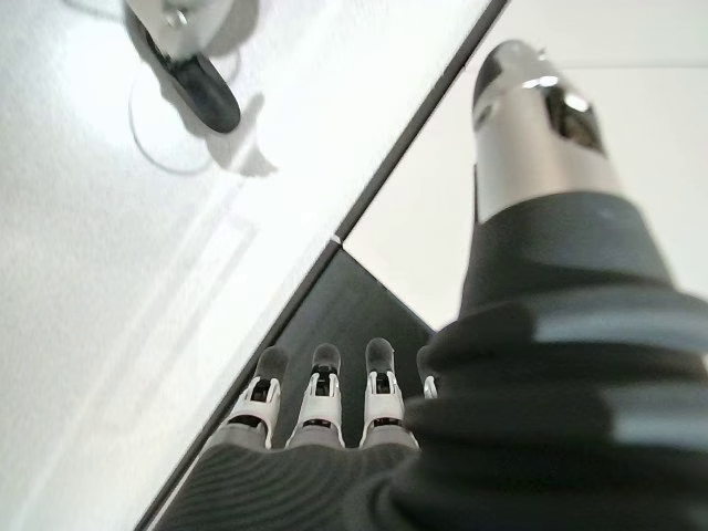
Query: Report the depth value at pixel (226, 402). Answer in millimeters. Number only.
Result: 760
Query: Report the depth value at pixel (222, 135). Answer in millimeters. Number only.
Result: 580
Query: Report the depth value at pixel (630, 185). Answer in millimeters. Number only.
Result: 369
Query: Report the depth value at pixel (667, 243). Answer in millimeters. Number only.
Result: 327
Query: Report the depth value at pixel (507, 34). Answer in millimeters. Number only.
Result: 579
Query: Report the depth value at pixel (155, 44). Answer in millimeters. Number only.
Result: 497
